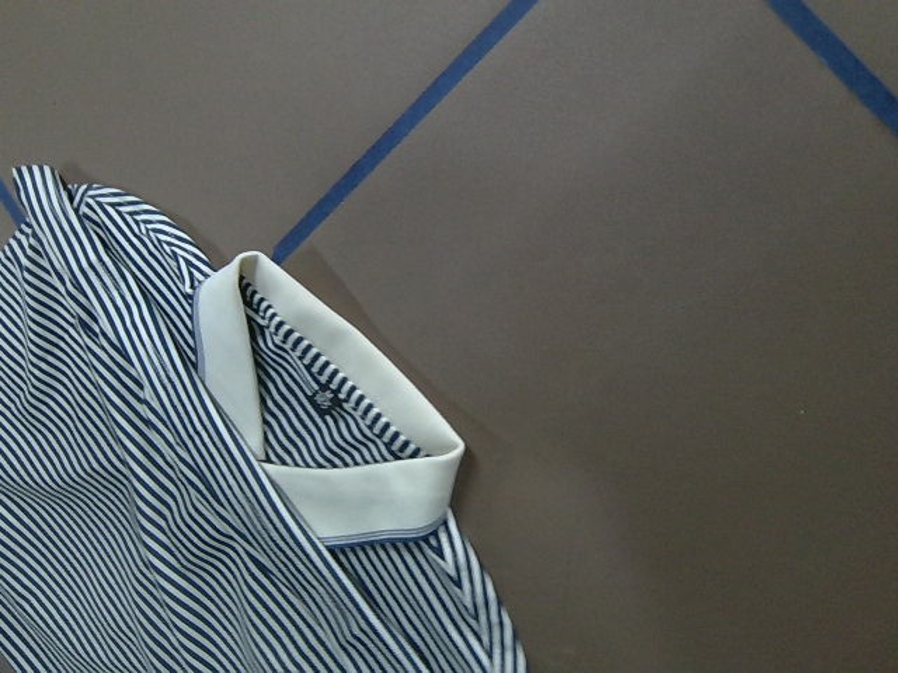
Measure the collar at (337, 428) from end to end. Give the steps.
Actual size ≈ 16.8 cm
Opposite edges: (204, 280), (429, 531)
Apparent size = √((429 − 204)² + (531 − 280)²) = 337 px
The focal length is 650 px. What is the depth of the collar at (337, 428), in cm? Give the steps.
Distance = focal length × actual size / apparent size = 650 × 16.8 / 337 = 32.4 cm
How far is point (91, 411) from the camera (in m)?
0.372
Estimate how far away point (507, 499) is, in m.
0.312
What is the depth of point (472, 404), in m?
0.320
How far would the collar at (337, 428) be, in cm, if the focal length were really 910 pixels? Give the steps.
Distance = focal length × actual size / apparent size = 910 × 16.8 / 337 = 45.4 cm
